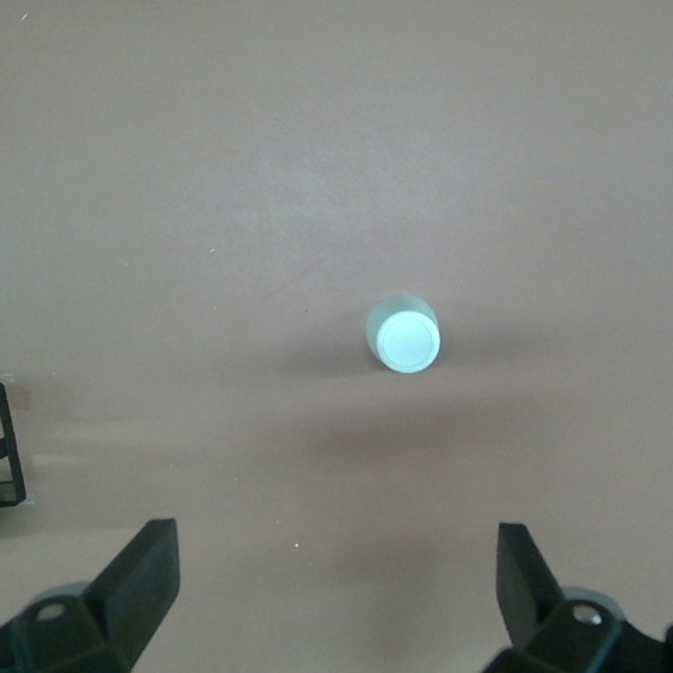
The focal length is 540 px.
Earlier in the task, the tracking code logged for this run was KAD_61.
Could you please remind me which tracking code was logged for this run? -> It was KAD_61.
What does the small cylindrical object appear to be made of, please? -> It appears to be made of plastic.
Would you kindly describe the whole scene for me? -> A pale mint-green, cup-like cylinder stands on a plain greyish-beige surface with a few small specks and soft shadows. Two black gripper fingers reach in from the bottom corners, and part of a black frame-like object shows at the left edge.
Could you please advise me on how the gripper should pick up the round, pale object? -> Centre the open fingers around its sides and close them gently so it doesn't tip or get squeezed too hard.
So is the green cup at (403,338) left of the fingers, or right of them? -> Right.
